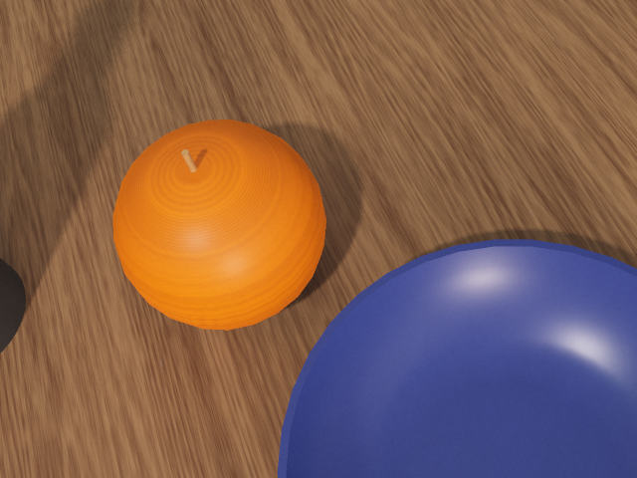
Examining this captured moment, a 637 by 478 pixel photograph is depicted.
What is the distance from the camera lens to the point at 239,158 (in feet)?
0.780

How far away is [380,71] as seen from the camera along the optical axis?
1.144 feet

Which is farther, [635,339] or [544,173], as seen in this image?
[544,173]

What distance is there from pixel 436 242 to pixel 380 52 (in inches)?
4.68

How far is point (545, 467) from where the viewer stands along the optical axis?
241mm

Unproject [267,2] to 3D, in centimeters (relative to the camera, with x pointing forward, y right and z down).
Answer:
(38.6, -3.0, -13.7)

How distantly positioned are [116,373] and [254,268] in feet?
0.310

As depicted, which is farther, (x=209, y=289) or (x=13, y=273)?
(x=13, y=273)

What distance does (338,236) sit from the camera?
11.96 inches

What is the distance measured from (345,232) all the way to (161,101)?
0.132 metres

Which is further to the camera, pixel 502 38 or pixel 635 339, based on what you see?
pixel 502 38

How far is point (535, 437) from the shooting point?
0.246m

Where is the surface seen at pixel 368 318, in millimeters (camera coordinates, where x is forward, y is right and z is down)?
(255, 19, 30)

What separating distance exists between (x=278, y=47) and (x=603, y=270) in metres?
0.211

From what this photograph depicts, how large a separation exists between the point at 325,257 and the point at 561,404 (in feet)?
0.375

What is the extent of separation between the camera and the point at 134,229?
237 millimetres

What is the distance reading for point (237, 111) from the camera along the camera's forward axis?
13.72 inches

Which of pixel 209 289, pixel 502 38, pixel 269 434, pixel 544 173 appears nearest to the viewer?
pixel 209 289

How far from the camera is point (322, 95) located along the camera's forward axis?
13.63 inches

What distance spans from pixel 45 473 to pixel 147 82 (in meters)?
0.207

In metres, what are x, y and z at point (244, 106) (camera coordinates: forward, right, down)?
(0.350, -0.039, -0.070)

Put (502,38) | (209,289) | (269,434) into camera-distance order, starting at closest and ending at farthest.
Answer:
1. (209,289)
2. (269,434)
3. (502,38)

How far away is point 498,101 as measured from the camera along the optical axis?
0.329 metres
